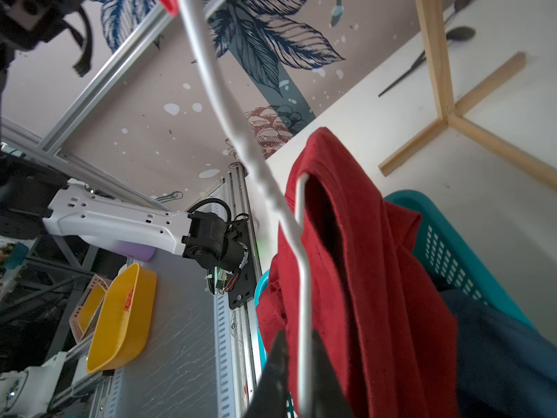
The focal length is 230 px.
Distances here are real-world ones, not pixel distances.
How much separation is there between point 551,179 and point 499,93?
171 millimetres

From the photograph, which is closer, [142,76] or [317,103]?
[142,76]

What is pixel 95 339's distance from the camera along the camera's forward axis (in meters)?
0.68

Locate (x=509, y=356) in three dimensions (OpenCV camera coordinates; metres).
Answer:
(0.179, 0.107, 0.170)

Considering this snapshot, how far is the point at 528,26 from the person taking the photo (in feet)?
1.24

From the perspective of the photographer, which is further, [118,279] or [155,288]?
[118,279]

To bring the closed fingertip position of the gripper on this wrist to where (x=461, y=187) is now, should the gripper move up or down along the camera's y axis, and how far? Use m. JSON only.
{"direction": "up", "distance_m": 0.080}

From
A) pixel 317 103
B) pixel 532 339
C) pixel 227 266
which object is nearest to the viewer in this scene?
pixel 532 339

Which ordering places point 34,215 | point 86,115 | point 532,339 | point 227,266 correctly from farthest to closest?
point 86,115, point 227,266, point 34,215, point 532,339

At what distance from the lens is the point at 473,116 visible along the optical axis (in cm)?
37.1

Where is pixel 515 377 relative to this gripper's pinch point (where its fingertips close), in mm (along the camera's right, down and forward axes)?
(167, 66, 66)

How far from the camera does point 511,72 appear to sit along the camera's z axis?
355 mm

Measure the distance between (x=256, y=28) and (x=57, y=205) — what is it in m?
0.50

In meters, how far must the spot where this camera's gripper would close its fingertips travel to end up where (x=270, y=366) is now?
0.02

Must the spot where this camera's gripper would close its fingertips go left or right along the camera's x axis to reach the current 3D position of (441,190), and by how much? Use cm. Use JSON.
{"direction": "right", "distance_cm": 25.1}

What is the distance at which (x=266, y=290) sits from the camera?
1.071ft

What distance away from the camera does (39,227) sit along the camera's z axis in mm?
364

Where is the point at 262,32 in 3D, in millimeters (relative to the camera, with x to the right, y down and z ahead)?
(-35, -379, 540)

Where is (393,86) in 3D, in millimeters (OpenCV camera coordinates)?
(261, -257, 508)

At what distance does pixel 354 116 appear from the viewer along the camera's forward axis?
1.776ft

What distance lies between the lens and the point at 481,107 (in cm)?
36.9

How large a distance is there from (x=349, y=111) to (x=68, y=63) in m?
0.61

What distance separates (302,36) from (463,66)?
13.82 inches

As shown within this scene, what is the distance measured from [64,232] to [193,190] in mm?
429

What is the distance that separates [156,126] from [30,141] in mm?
271

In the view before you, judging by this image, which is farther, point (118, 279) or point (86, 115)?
point (118, 279)

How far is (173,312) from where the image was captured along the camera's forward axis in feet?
2.05
